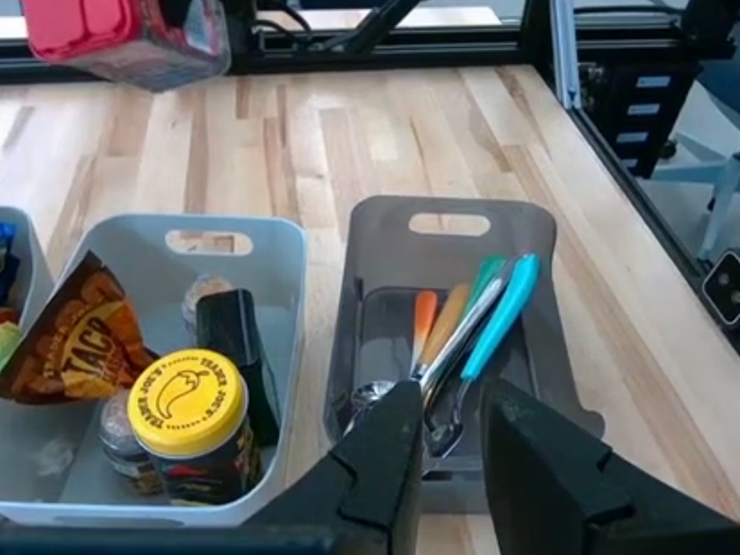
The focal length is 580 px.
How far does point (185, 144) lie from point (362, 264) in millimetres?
264

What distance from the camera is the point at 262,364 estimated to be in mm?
301

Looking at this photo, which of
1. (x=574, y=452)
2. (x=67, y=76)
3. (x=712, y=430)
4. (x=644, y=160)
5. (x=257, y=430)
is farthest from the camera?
(x=644, y=160)

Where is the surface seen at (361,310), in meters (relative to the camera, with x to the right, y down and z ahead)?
(-0.006, 0.024, 0.420)

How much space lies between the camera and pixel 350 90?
26.05 inches

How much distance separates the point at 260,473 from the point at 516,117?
48.5cm

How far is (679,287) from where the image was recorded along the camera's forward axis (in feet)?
1.481

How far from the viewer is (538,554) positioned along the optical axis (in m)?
0.072

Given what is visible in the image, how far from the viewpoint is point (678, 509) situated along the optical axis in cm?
5.8

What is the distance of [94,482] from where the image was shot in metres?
0.323

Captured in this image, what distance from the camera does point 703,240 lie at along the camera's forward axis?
172.0 centimetres

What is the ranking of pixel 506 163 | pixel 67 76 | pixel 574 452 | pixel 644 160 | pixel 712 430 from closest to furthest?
1. pixel 574 452
2. pixel 712 430
3. pixel 506 163
4. pixel 67 76
5. pixel 644 160

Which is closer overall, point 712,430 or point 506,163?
point 712,430

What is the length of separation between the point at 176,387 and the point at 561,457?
0.211 metres

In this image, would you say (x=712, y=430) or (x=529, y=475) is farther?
(x=712, y=430)

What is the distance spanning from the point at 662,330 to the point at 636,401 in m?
0.075

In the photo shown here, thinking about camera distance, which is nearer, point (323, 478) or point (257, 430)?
point (323, 478)

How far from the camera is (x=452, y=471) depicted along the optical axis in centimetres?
30.1

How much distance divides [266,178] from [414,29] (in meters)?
0.324

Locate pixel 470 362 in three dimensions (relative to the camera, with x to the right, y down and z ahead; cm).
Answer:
(6.2, 5.3, 35.6)

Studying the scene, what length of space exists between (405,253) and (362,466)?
35.1cm

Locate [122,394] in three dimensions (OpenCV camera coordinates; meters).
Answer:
(-0.129, 0.061, 0.307)

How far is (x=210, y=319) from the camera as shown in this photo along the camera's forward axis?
1.031 ft
